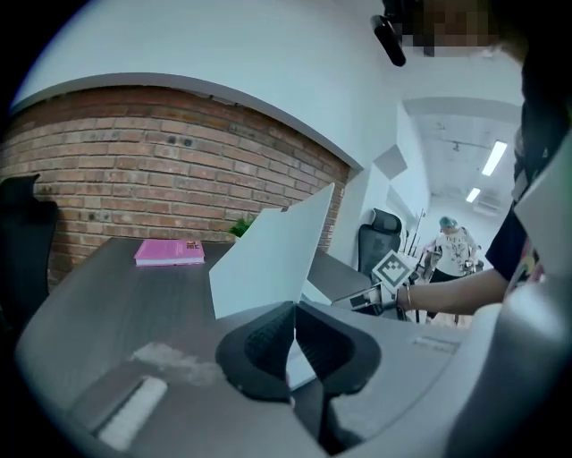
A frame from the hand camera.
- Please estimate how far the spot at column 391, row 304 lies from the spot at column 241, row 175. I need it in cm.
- It's about 71.7 cm.
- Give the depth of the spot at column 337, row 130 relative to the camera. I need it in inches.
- The depth is 25.1 in.
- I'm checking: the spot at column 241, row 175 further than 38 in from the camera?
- no
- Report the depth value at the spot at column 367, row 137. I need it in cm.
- It's roughly 78.7 cm from the lens.
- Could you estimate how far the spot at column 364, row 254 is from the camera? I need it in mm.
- The depth is 896 mm.
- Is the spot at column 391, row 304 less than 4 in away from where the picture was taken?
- no
